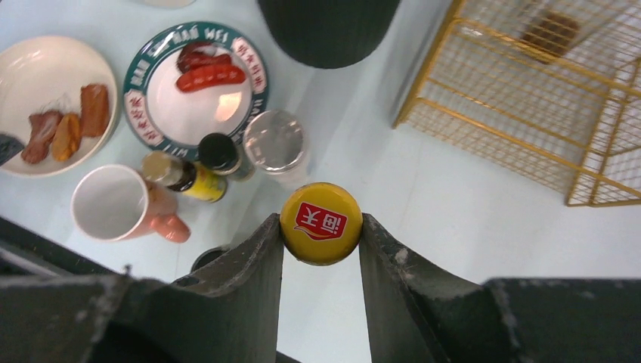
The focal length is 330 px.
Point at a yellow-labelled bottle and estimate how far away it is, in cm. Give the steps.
Location: (183, 175)
Edge pixels: (179, 191), (188, 162)
Apparent size = sqrt((188 - 179)^2 + (191 - 162)^2) = 30 px
Actual size: about 3.1 cm
Distance from the camera = focal length * actual size / apparent size = 330 * 3.1 / 30 = 34.1 cm
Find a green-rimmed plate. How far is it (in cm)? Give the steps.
Location: (172, 116)
Edge pixels: (127, 116), (263, 62)
Apparent size = sqrt((263 - 127)^2 + (116 - 62)^2) = 146 px
Actual size: about 19.7 cm
Distance from the camera = focal length * actual size / apparent size = 330 * 19.7 / 146 = 44.5 cm
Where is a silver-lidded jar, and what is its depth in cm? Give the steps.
Location: (274, 140)
Edge pixels: (253, 163), (307, 137)
Apparent size = sqrt((307 - 253)^2 + (163 - 137)^2) = 60 px
Actual size: about 5.4 cm
Distance from the camera = focal length * actual size / apparent size = 330 * 5.4 / 60 = 29.7 cm
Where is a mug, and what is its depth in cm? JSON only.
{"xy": [123, 207], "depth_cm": 40.3}
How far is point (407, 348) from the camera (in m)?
0.065
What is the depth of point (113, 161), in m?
0.447
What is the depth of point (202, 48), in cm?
44.5
